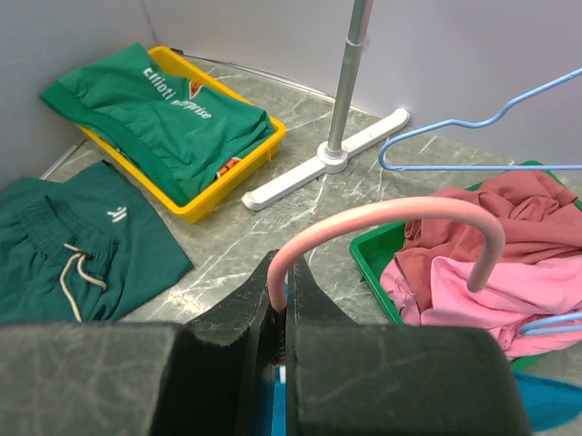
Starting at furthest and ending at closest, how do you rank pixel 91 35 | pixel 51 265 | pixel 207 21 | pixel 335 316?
pixel 207 21
pixel 91 35
pixel 51 265
pixel 335 316

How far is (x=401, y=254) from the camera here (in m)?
0.50

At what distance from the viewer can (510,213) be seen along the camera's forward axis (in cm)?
53.0

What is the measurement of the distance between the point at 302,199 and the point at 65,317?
400 millimetres

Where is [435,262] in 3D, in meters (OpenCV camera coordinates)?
(0.185, 0.063, 0.481)

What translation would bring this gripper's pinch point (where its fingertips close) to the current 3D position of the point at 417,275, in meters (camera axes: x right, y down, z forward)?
(0.170, 0.063, 0.340)

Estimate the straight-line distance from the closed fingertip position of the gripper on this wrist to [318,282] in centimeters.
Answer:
41.7

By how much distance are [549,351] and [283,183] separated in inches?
17.67

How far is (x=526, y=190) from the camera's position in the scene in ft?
1.78

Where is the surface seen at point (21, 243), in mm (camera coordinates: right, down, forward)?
(-426, 43, 544)

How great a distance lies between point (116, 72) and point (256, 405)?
0.76 meters

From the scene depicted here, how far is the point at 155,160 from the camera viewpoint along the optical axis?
625mm

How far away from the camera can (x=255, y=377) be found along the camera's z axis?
6.3cm

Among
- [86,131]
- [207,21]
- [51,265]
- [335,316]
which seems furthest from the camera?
[207,21]

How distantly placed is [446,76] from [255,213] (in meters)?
0.41

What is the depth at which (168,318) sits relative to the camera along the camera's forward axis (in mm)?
527

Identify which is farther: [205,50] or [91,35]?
[205,50]

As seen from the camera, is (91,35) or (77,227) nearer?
(77,227)

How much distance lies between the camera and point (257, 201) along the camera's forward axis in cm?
60.4

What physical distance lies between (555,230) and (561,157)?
257 millimetres

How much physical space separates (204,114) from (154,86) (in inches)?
5.23

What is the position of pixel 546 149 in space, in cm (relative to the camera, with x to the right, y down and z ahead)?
(44.9, -12.1, 63.7)

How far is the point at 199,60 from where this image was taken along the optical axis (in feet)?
2.76

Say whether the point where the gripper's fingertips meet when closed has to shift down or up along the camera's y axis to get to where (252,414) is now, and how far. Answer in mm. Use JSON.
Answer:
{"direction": "down", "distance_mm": 21}

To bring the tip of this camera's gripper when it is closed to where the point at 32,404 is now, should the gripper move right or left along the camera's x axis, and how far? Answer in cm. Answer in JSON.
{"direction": "left", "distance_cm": 1.7}

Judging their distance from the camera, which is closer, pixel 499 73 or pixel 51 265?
pixel 51 265

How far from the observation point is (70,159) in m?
0.69
